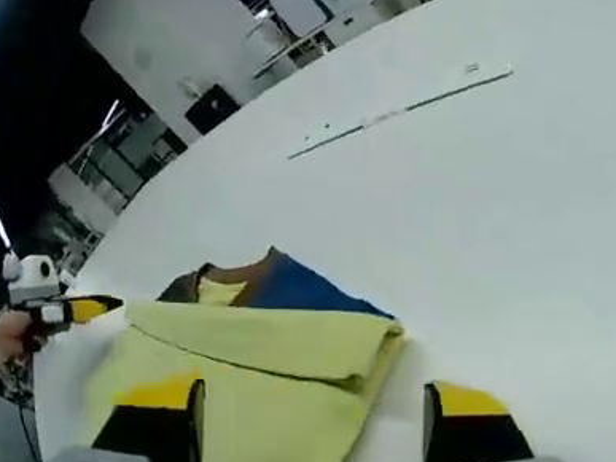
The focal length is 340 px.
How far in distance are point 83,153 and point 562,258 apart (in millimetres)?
6426

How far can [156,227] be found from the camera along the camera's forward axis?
71.6 cm

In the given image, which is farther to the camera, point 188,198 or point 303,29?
point 303,29

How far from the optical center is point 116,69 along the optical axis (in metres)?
2.712

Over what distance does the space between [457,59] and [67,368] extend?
32.14 inches

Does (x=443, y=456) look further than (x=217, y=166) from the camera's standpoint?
No

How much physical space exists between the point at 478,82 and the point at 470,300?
229mm

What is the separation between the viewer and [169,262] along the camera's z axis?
0.472 m

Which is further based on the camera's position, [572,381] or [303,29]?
[303,29]

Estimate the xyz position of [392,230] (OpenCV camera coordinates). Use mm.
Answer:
(55, 0, 214)

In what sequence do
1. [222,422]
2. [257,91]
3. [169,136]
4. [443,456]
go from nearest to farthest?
[443,456], [222,422], [257,91], [169,136]

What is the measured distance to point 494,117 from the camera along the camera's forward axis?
0.222 m

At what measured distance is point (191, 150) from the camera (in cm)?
130.8

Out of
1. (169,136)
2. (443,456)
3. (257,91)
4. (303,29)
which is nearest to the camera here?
(443,456)

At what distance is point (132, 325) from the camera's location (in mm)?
355

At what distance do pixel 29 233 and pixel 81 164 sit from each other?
5.060 ft

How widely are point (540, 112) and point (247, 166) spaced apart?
0.449 meters

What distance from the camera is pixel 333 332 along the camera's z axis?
0.535ft

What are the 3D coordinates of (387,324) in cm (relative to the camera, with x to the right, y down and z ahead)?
(3.6, 4.3, 14.7)

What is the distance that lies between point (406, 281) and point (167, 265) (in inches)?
15.21

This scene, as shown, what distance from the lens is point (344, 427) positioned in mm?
131

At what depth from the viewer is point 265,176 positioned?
45.4 centimetres

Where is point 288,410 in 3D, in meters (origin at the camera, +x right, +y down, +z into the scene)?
(-0.010, 0.092, 0.154)
